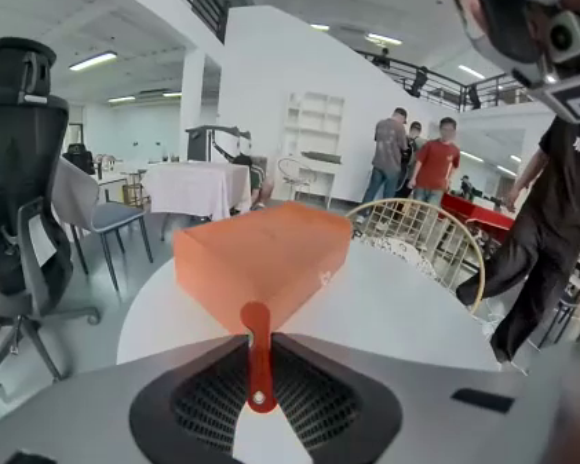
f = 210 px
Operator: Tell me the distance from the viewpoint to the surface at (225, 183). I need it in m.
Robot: 1.187 meters
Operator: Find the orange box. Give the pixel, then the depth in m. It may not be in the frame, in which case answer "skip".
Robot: (262, 262), 0.199 meters
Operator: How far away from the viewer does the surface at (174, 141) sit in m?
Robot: 4.067 meters
